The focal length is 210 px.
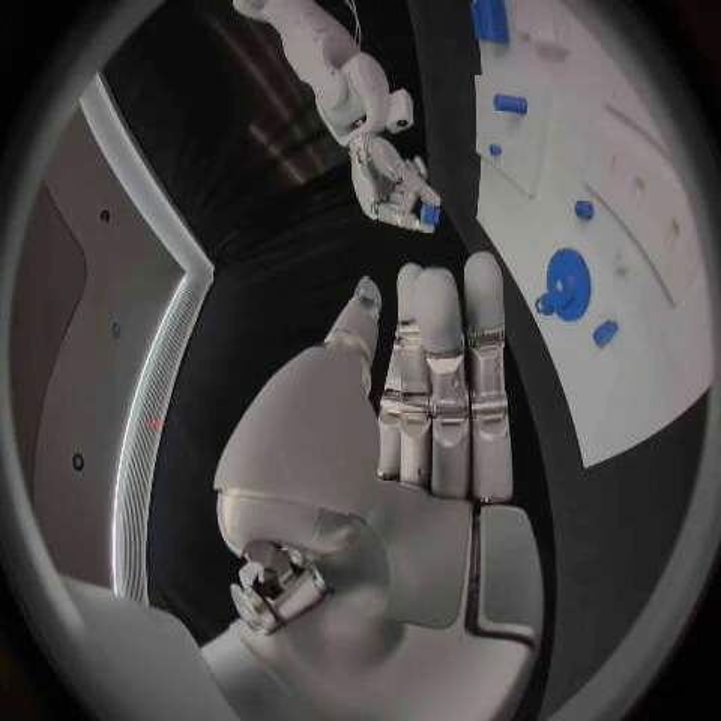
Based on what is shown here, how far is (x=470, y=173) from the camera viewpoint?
316 millimetres

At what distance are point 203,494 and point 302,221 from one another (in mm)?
1459

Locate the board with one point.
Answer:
[631, 374]

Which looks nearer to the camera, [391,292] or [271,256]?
[391,292]

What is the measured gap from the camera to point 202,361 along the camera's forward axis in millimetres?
1006

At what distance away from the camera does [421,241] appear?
883 mm

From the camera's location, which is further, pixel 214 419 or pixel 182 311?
pixel 182 311

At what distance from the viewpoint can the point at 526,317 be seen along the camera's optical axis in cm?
25.0

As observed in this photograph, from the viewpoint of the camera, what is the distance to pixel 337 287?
903 mm

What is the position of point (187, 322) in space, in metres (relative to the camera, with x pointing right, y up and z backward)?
(-1.348, 0.231, -1.192)

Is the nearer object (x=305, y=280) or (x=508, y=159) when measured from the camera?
(x=508, y=159)

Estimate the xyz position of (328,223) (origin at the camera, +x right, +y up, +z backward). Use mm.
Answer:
(-232, 704, -1186)

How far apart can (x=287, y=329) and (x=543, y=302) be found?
899 mm

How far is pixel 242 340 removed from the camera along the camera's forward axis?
0.957 meters

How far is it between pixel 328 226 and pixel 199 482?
1.325 meters

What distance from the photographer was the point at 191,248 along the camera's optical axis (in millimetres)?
1346

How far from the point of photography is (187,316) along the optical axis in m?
1.202

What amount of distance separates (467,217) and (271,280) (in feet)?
3.516
